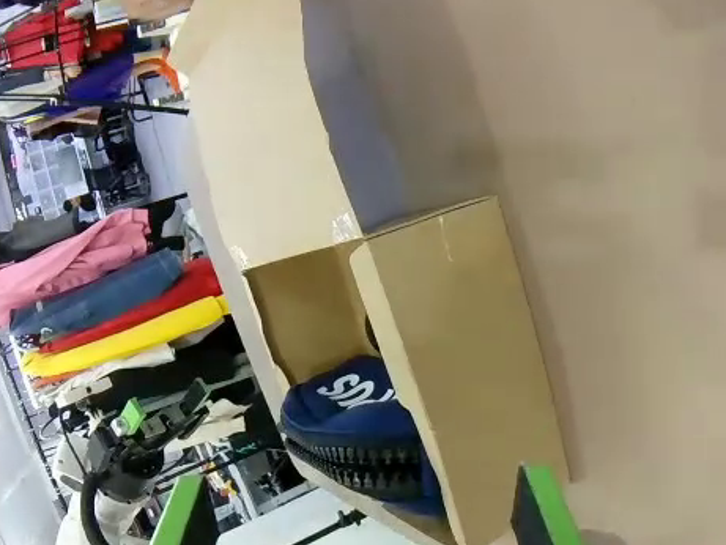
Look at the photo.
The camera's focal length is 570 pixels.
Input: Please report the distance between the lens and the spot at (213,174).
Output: 45.4 cm.
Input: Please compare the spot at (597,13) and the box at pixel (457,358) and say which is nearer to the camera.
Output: The spot at (597,13).
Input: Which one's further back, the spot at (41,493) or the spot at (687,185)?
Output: The spot at (41,493).
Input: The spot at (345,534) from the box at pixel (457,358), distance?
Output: 97.2 cm.
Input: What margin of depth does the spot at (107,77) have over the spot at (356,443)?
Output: 358.8 cm.
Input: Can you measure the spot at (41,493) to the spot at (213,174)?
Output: 602.3 cm.
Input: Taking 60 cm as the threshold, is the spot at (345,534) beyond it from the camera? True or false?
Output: True.
